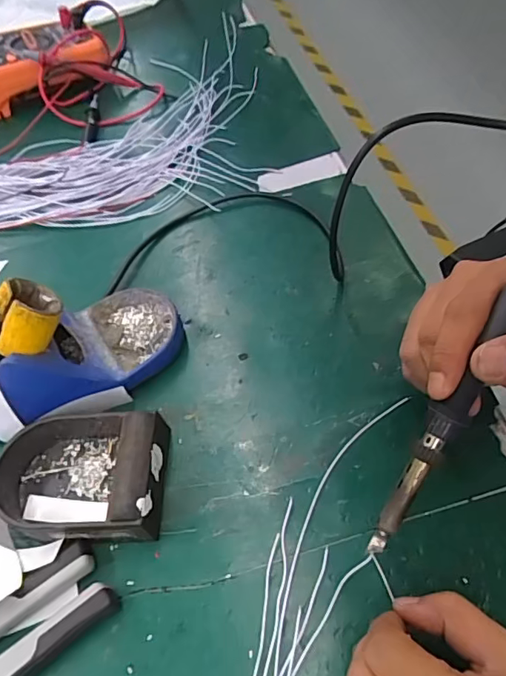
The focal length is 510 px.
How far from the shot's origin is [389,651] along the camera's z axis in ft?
0.661

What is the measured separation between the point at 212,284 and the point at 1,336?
0.553 feet

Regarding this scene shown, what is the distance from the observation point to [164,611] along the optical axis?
0.283 m

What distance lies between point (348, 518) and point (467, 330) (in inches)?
5.25

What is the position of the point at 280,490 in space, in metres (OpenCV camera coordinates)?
(0.018, 0.097, 0.313)

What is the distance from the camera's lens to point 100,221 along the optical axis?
1.570 ft

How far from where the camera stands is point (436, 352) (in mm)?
255

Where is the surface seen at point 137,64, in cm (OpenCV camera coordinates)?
(-13.3, -31.7, 63.1)

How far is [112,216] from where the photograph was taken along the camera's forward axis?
48.2 cm

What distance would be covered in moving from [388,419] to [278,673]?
0.542ft

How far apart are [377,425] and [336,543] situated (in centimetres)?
8.2

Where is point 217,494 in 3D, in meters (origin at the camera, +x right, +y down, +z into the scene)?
(-0.022, 0.100, 0.318)

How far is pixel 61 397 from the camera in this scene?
0.336m

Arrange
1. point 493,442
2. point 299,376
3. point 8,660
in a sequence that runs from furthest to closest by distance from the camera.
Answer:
point 299,376, point 493,442, point 8,660

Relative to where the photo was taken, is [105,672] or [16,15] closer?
[105,672]

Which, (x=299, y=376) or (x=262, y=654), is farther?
(x=299, y=376)

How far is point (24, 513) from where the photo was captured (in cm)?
31.7

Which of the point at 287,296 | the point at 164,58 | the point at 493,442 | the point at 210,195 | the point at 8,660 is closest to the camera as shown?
the point at 8,660

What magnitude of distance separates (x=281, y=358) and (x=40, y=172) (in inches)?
12.20

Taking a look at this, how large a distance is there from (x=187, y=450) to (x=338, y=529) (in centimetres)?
11.2

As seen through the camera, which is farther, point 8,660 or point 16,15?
point 16,15

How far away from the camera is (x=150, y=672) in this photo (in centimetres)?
26.5

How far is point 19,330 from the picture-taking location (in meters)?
0.310
